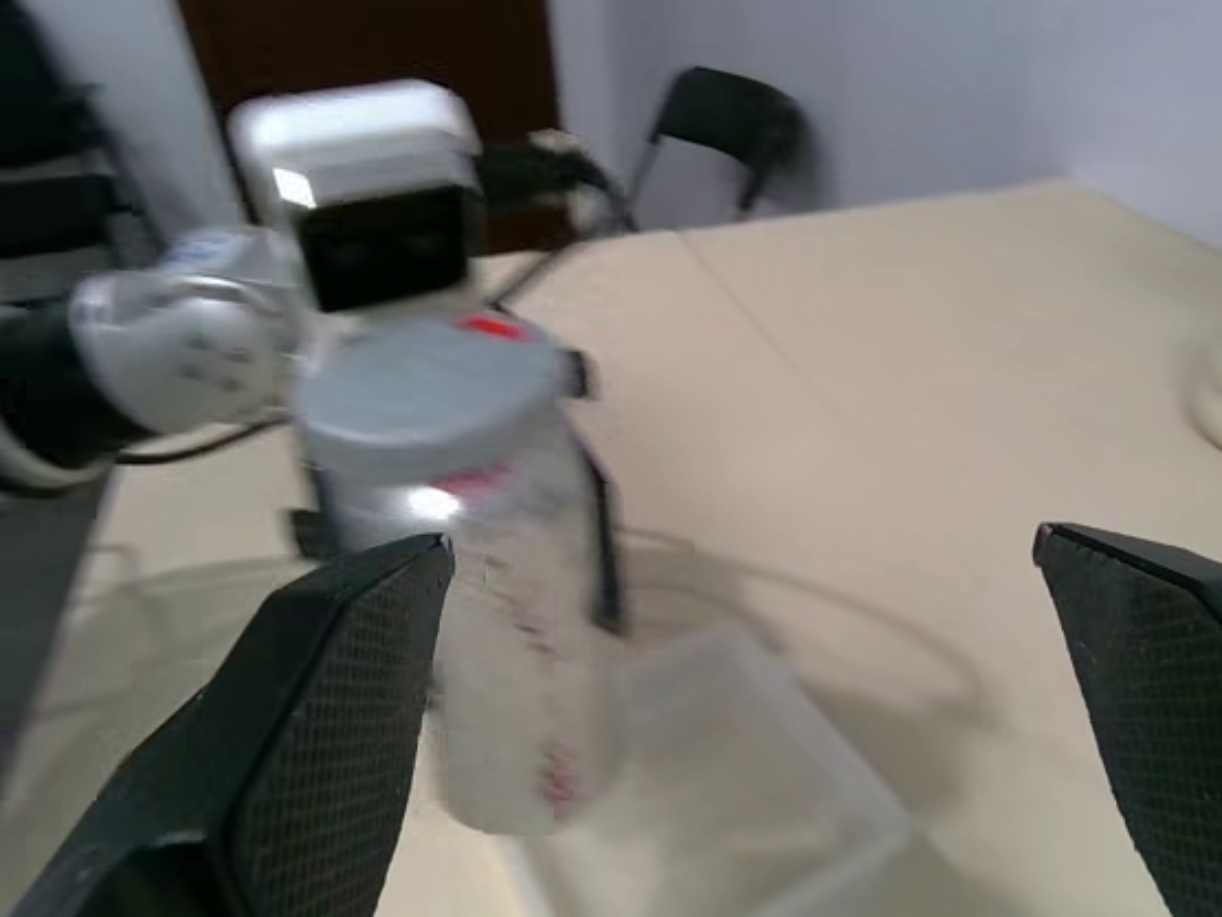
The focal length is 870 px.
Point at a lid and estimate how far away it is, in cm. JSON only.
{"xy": [434, 396], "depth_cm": 15.7}
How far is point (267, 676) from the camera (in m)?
0.066
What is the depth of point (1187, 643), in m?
0.074
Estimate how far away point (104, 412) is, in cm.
28.9
